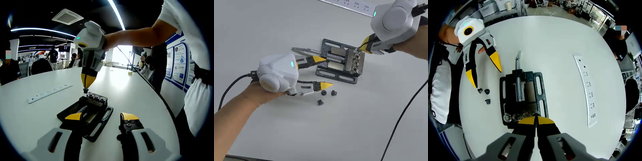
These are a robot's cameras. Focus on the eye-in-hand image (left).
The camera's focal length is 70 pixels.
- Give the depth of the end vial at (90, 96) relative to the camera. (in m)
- 0.232 m
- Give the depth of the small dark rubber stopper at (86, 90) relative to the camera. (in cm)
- 23.4 cm
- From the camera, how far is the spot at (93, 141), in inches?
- 4.7 in
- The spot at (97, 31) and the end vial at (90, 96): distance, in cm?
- 20.1 cm
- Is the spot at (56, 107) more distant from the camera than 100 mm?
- yes
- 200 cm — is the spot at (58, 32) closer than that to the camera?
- no
